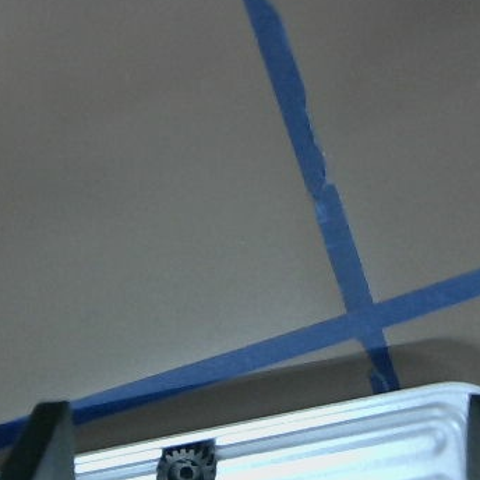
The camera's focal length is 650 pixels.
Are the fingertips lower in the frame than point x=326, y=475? No.
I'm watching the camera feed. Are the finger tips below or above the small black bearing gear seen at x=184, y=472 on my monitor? In the picture, the finger tips are above the small black bearing gear seen at x=184, y=472.
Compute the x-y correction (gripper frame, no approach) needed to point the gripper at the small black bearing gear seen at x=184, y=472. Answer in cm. Aligning the claw with the small black bearing gear seen at x=184, y=472 in the gripper frame takes 2.4 cm to the left and 5.5 cm down.
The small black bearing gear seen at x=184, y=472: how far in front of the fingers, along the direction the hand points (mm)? Along the gripper's pointing direction, the small black bearing gear seen at x=184, y=472 lies ahead of the fingertips by 67 mm.
